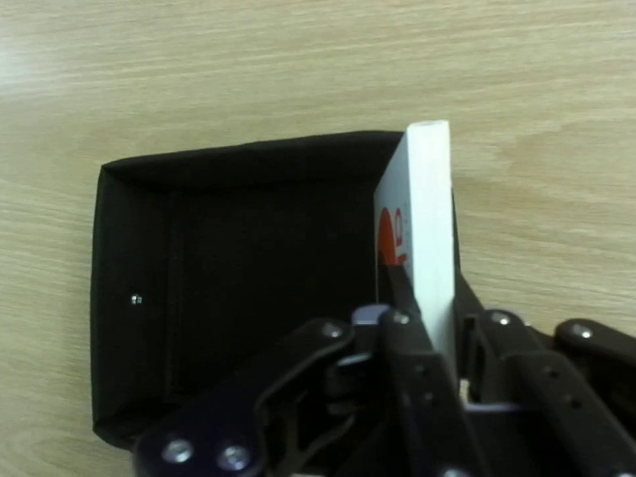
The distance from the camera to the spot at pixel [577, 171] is 9.2 inches.
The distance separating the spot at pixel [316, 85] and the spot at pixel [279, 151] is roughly 2.7 inches.
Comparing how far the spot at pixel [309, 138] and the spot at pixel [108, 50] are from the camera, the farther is the spot at pixel [108, 50].
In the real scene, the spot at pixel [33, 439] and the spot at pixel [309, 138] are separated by 11.2 inches, point to point.
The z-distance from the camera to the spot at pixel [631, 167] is 8.9 inches.
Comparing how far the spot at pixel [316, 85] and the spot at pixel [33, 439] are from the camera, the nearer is the spot at pixel [316, 85].
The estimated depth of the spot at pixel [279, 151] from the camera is 9.4 inches.
